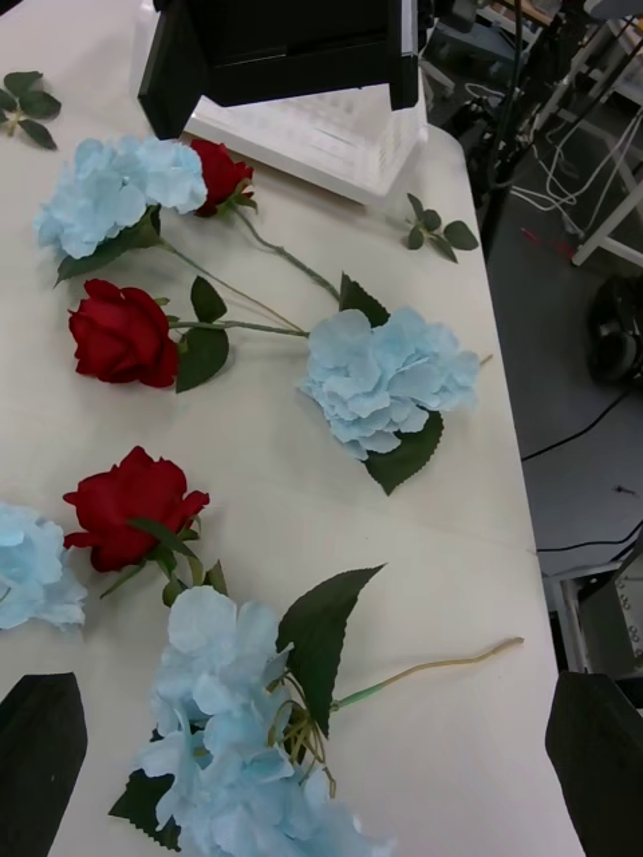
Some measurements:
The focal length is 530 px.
If the red bloom at pixel x=106, y=506 were picked up and set down right beside the stem at pixel x=328, y=287, would it have moved mostly toward the camera or away from the camera?
1: toward the camera
2: away from the camera

2

Scanning the photo bottom row first and moving up, which gets encountered later, the blue flower at pixel x=365, y=384 or the rose at pixel x=221, y=177?
1: the blue flower
2: the rose

2

In a horizontally flipped copy of this photo, which side would the rose at pixel x=221, y=177 be on compared with the red bloom at pixel x=106, y=506, right or left?
1: right
2: left

2

To keep a tool well away from the blue flower at pixel x=365, y=384, on which side of the rose at pixel x=221, y=177 should it wait, right or left in the image?
1: right
2: left

2

Suppose you tipped the photo onto its side so its top edge faced right. Which of the red bloom at pixel x=106, y=506 or the stem at pixel x=328, y=287 would sit nearer the left edge?
1: the red bloom
2: the stem

1

Hauling the stem at pixel x=328, y=287 over to the red bloom at pixel x=106, y=506, which side of the stem at pixel x=328, y=287 is the trailing side, left or right?
1: right
2: left

1

